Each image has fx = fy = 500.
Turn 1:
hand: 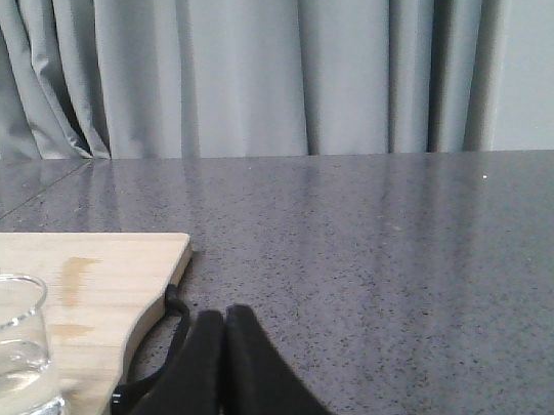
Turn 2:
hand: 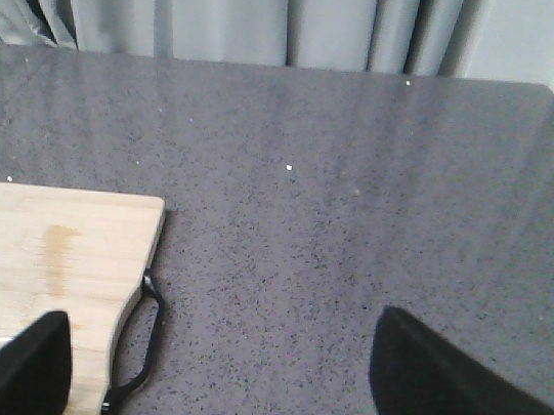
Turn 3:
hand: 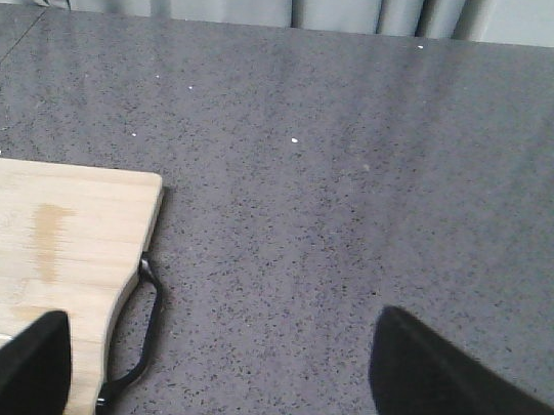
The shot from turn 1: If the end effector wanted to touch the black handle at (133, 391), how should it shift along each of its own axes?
Left: 4.6 centimetres, down: 9.8 centimetres, forward: 9.9 centimetres.
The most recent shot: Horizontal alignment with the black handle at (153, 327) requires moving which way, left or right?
Left.
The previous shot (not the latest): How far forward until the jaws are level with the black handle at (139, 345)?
18.6 centimetres.
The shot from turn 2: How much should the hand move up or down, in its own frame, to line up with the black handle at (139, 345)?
Down: 13.5 centimetres.
